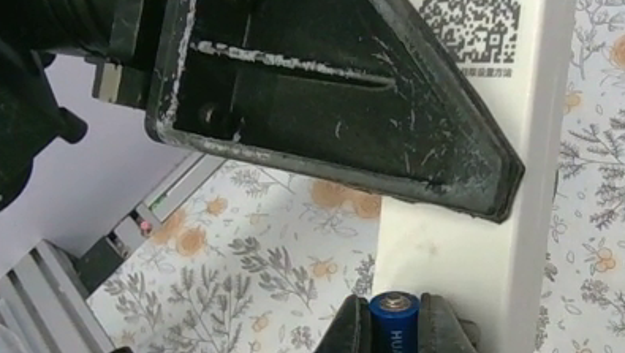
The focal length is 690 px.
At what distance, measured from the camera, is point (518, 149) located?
139mm

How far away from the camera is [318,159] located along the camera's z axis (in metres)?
0.158

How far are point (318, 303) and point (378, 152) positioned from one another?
38.9 centimetres

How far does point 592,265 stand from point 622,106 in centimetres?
13.3

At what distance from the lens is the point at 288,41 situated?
0.165 metres

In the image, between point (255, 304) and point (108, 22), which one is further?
point (255, 304)

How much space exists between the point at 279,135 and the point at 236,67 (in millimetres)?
21

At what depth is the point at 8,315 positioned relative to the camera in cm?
67.2

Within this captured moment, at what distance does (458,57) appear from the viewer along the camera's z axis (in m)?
0.149

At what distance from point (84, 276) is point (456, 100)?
23.78 inches

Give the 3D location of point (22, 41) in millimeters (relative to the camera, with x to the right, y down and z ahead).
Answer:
(-95, -44, 246)

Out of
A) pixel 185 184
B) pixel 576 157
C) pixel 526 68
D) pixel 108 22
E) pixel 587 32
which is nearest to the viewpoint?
pixel 526 68

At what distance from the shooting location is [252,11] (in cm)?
17.2

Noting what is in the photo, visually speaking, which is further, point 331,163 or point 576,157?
point 576,157

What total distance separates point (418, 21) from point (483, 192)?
4.2 cm

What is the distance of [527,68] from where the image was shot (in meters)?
0.138

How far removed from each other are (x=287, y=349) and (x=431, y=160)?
39.8cm

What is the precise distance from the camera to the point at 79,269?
2.269 feet

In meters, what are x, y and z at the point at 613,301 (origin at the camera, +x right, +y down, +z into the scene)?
(0.195, 0.081, 0.419)

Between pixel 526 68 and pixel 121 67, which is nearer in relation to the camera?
pixel 526 68

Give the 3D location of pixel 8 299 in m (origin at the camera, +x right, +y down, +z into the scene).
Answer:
(-0.287, 0.119, 0.686)

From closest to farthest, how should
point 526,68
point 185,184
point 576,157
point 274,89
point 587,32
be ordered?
point 526,68
point 274,89
point 576,157
point 587,32
point 185,184

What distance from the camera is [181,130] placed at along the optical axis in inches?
6.50
